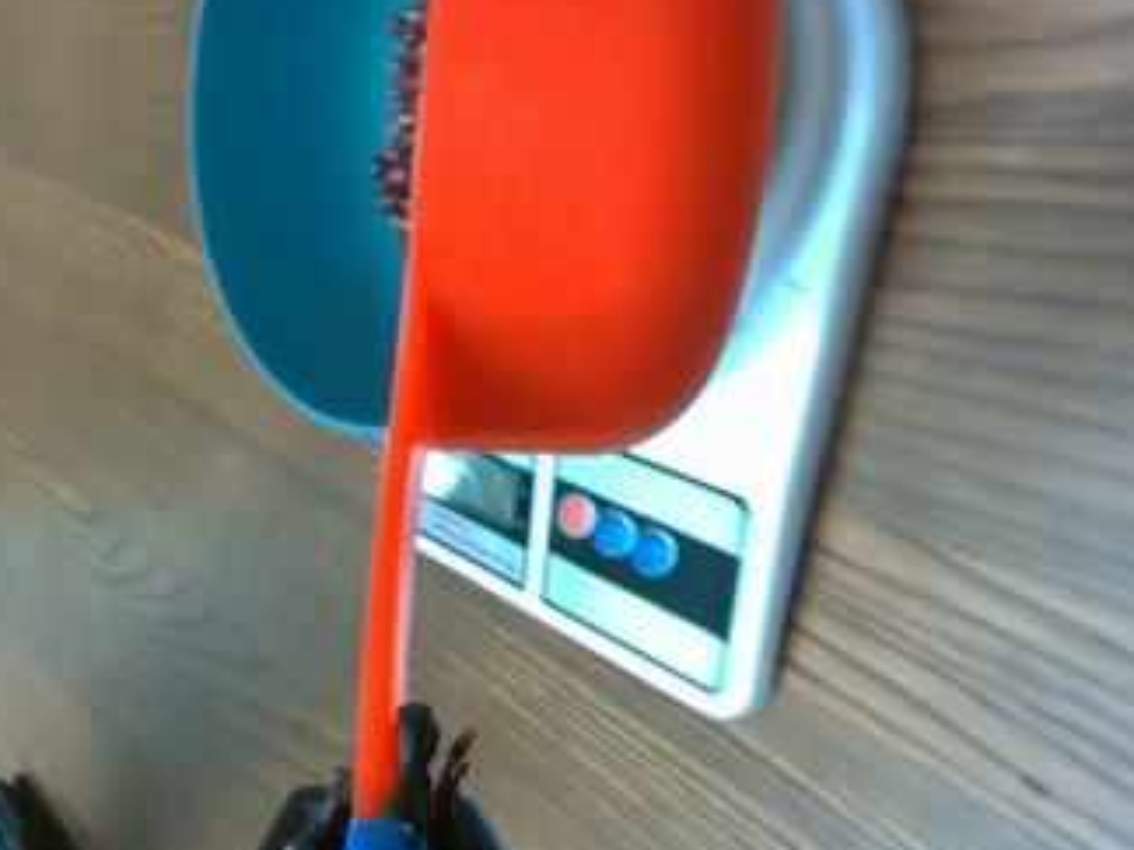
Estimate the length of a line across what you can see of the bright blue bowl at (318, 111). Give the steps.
Physical size ≈ 5.8 cm
Opposite edges: (192, 98), (387, 119)
Apparent size = √((387 - 192)² + (119 - 98)²) = 196 px
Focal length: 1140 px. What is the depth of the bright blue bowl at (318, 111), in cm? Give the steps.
Distance from the camera = focal length × physical size / apparent size = 1140 × 5.8 / 196 = 33.7 cm
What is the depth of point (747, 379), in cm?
27.5
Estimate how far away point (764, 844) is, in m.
0.302
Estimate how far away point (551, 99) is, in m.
0.099
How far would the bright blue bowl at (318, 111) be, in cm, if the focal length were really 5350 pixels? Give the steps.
Distance from the camera = focal length × physical size / apparent size = 5350 × 5.8 / 196 = 158.3 cm
